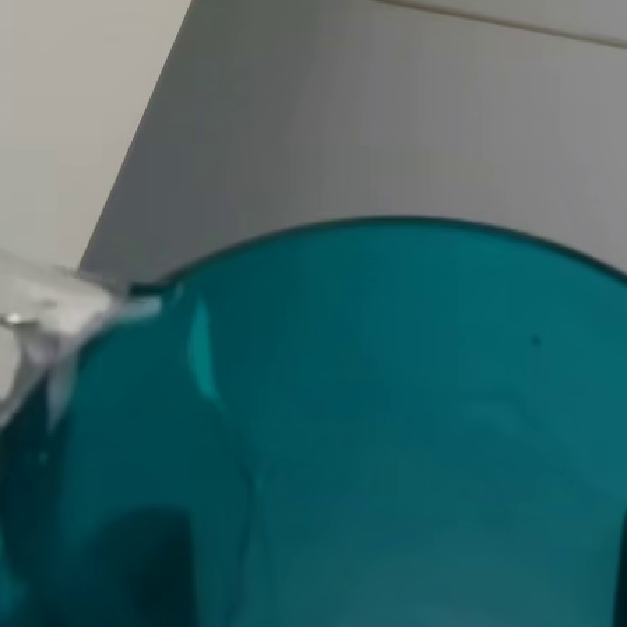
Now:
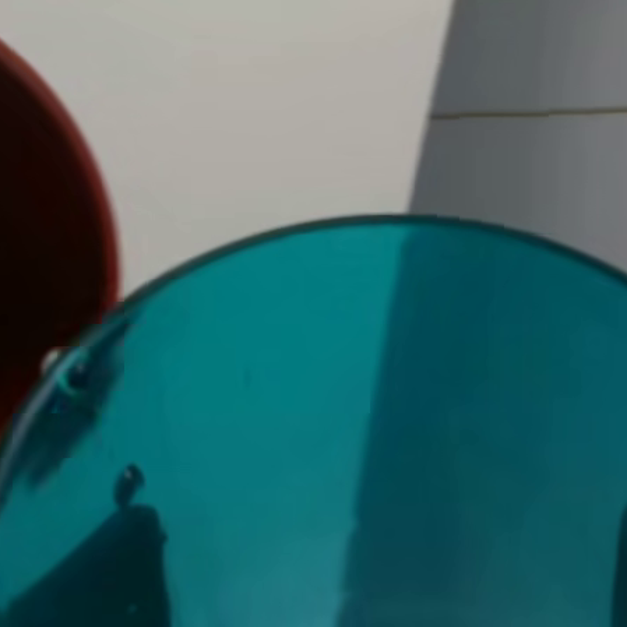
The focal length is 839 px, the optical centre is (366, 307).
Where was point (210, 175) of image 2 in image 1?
out of view
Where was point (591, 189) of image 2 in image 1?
[372, 94]
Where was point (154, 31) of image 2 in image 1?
out of view
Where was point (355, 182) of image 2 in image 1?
[115, 12]
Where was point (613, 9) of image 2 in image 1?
out of view
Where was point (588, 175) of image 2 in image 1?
[371, 78]
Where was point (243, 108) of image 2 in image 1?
out of view
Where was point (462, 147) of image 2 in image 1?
[245, 19]
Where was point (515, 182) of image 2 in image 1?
[296, 70]
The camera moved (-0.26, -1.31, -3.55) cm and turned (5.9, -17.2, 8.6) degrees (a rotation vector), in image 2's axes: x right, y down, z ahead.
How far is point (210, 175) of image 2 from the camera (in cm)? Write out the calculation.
Same point in image 1: out of view, so can't triangulate
Depth ≈ 31.2 cm
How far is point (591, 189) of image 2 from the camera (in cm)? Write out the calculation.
Same point in image 1: (372, 94)
Lens distortion: small
Corrected for the turn = (372, 94) rotated by (-5.9, 17.2, -8.6) degrees = (602, 159)
Parallax in y = 159 − 189 = -30 px
Pixels from centre = 159 − 307 = -148 px
Depth = (focal length × move down − pixels from centre × move ahead) ÷ parallax = (839 × (-1.31) − (-148) × (-3.55)) ÷ (-30) = (-1099.09 − 525.4) ÷ (-30) = -1624.49 ÷ (-30) = 54.1 cm
